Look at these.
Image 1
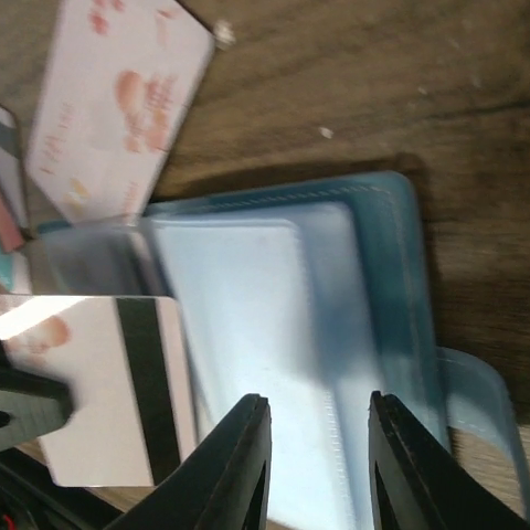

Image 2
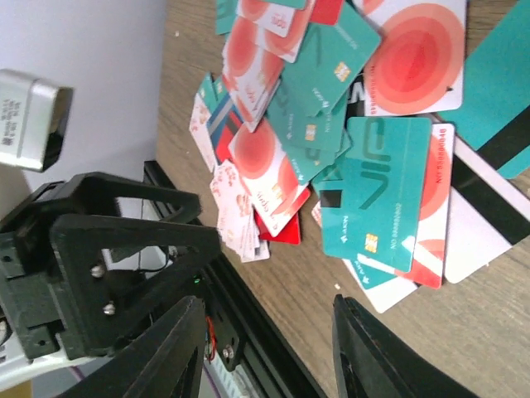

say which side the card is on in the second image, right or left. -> right
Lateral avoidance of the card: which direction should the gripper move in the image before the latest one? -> right
